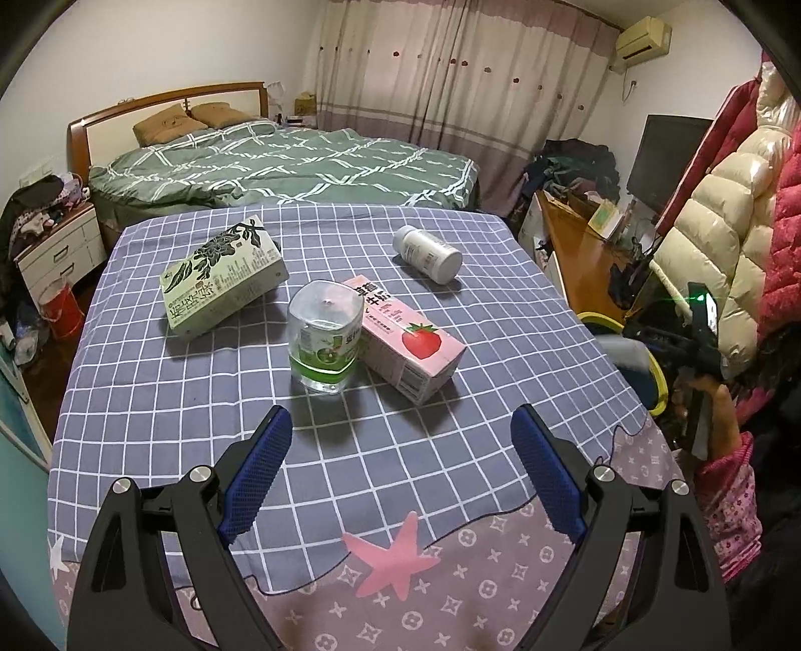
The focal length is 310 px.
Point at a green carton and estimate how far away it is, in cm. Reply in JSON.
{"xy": [223, 281], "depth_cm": 22.8}
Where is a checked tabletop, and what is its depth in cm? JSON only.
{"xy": [150, 401], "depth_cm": 18.2}
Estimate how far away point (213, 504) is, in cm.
5.7
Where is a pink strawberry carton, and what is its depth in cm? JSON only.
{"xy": [408, 346], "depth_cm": 22.5}
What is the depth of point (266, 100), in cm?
213.4
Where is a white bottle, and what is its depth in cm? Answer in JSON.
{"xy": [428, 253], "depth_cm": 34.4}
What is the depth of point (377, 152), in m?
1.595
